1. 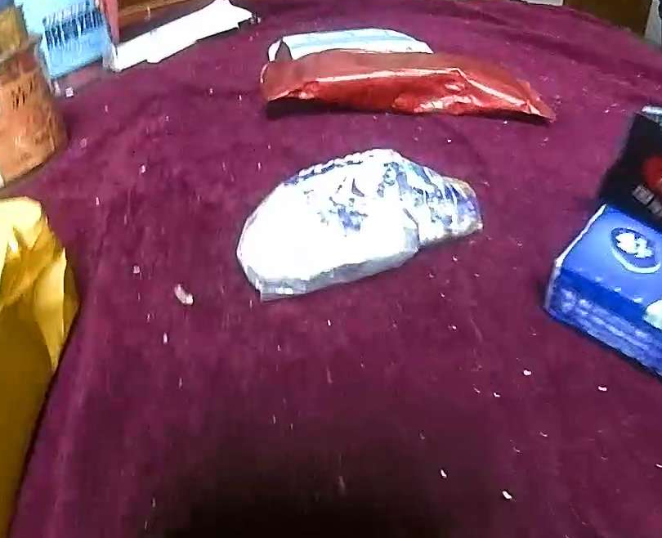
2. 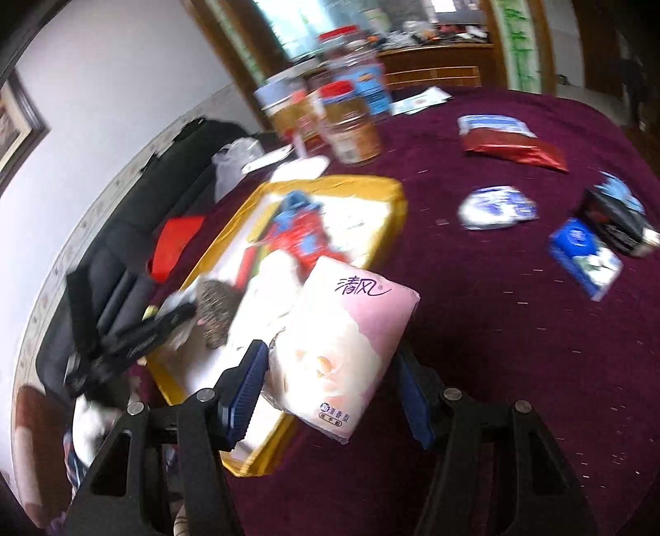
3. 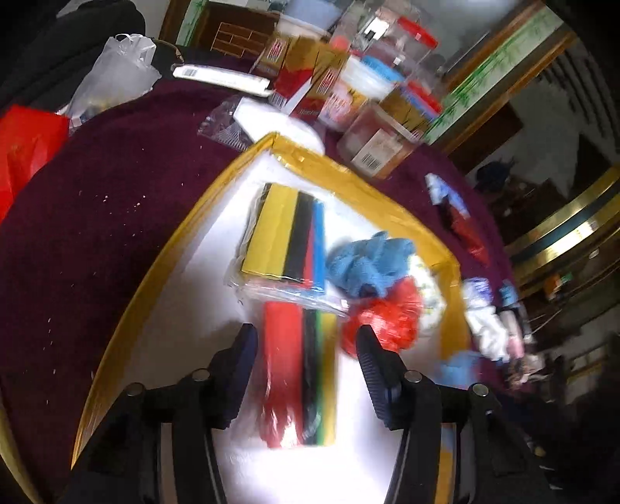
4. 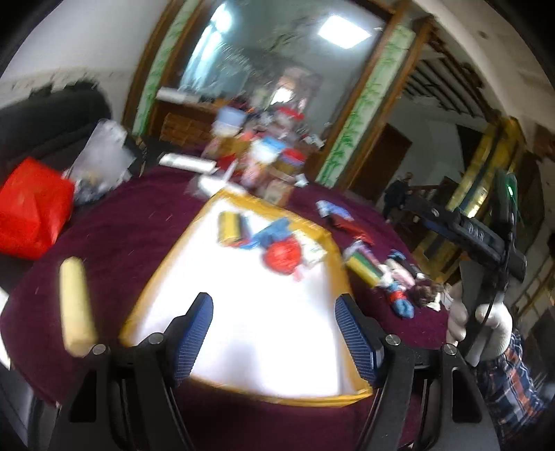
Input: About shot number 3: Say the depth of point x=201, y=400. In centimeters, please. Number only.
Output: 6.4
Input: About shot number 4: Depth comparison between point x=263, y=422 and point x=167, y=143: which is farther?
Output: point x=167, y=143
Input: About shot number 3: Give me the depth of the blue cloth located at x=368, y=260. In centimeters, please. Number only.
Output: 14.8
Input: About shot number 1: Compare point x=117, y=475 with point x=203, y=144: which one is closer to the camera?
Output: point x=117, y=475
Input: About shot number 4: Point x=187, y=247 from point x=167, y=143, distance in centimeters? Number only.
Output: 124.7
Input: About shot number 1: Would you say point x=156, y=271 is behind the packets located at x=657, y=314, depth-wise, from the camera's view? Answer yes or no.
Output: yes
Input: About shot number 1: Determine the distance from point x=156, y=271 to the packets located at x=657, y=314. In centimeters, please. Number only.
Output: 17.4
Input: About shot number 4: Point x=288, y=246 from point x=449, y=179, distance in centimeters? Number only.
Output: 570.0
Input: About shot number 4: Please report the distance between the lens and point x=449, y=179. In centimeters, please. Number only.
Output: 376.2
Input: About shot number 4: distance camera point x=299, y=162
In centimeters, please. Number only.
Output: 44.8
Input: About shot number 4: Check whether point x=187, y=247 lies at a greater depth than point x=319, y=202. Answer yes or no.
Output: no
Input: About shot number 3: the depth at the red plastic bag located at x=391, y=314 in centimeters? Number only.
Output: 14.1
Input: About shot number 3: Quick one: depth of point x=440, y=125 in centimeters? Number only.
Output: 101.5
